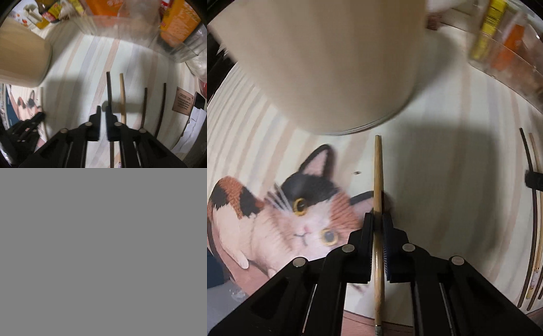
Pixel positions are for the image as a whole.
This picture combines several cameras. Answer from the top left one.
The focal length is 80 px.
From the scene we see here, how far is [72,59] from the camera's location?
5.95 inches

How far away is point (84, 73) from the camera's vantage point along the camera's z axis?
0.143 m

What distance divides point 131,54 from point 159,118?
4.97 inches

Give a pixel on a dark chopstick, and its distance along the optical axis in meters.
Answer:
(108, 88), 0.132 meters

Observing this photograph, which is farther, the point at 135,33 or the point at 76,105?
the point at 76,105

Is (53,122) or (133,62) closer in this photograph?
(133,62)

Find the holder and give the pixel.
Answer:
(22, 58)

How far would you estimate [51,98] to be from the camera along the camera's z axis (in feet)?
0.511

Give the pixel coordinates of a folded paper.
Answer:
(192, 126)

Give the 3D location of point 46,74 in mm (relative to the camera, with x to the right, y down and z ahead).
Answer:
(-147, -33, 165)

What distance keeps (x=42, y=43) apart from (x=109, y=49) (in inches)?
6.41

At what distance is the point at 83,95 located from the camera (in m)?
0.139

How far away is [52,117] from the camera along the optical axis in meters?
0.153

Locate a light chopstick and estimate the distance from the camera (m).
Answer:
[123,93], 0.127 m

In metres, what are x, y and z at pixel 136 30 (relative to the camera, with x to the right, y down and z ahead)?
(0.055, -0.096, 0.099)

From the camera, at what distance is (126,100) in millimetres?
125

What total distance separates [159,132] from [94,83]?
156mm

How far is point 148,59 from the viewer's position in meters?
0.122

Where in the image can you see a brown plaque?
[182, 103]

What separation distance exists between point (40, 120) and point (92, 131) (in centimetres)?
16.7

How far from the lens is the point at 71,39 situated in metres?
0.158
